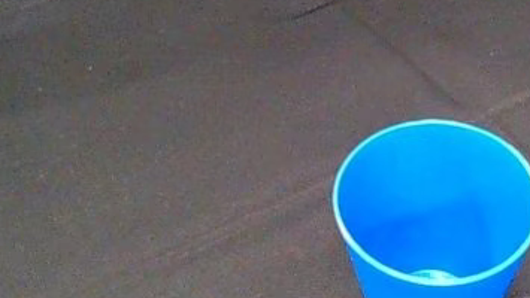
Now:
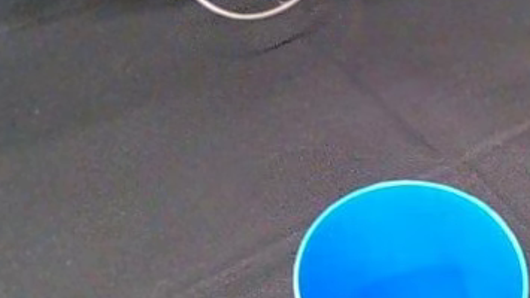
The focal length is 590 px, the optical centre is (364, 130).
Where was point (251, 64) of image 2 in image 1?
[288, 28]
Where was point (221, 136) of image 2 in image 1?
[261, 91]
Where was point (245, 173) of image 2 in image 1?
[284, 123]
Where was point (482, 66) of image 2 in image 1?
[506, 31]
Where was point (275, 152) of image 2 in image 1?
[311, 106]
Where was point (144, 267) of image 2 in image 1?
[193, 202]
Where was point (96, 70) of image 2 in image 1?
[143, 32]
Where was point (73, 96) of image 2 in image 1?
[124, 54]
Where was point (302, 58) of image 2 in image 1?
[335, 23]
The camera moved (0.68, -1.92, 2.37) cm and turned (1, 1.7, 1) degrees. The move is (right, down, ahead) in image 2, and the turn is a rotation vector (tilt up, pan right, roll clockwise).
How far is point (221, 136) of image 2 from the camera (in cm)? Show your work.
Same point in image 1: (261, 91)
Lens distortion: small
With the camera's turn undone = (261, 91) rotated by (-1, -1.7, -1) degrees = (242, 103)
Disparity in y = 103 − 136 = -33 px
Pixels from centre = 103 − 130 = -27 px
Depth = (focal length × move down − pixels from centre × move ahead) / disparity = (590 × (-1.92) − (-27) × 2.37) / (-33) = (-1132.8 − (-63.99)) / (-33) = -1068.81 / (-33) = 32.4 cm
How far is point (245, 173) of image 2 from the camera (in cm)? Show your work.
Same point in image 1: (284, 123)
Lens distortion: small
With the camera's turn undone = (284, 123) rotated by (-1, -1.7, -1) degrees = (266, 135)
Disparity in y = 135 − 173 = -38 px
Pixels from centre = 135 − 130 = 5 px
Depth = (focal length × move down − pixels from centre × move ahead) / disparity = (590 × (-1.92) − 5 × 2.37) / (-38) = (-1132.8 − 11.85) / (-38) = -1144.65 / (-38) = 30.1 cm
